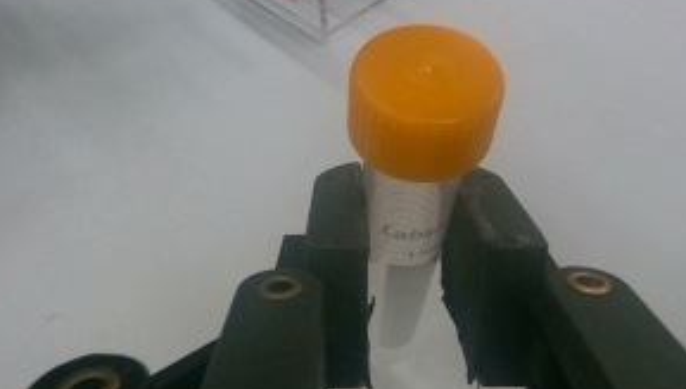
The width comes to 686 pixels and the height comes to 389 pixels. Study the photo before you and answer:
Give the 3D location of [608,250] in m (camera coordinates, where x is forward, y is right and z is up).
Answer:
(0.196, 0.104, -0.022)

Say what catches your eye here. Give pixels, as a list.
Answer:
- orange-capped tube [411,167]

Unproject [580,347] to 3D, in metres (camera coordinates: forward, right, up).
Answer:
(0.060, 0.029, -0.019)

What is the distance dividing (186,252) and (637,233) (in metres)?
0.181

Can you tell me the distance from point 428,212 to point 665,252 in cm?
15.9

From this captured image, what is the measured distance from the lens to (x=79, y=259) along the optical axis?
210 mm

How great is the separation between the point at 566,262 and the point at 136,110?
0.211 metres

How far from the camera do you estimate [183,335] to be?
0.187 metres

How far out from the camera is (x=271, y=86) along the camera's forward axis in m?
0.267

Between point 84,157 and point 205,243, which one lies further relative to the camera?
point 84,157

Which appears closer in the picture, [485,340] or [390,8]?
[485,340]

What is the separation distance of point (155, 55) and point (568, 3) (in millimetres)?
236

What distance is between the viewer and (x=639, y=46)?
27.1 cm

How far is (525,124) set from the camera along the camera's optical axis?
241 mm

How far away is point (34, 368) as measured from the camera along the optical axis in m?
0.183

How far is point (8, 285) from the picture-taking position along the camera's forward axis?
204 millimetres

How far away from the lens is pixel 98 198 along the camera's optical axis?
9.00 inches

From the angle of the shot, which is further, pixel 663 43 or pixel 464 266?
pixel 663 43
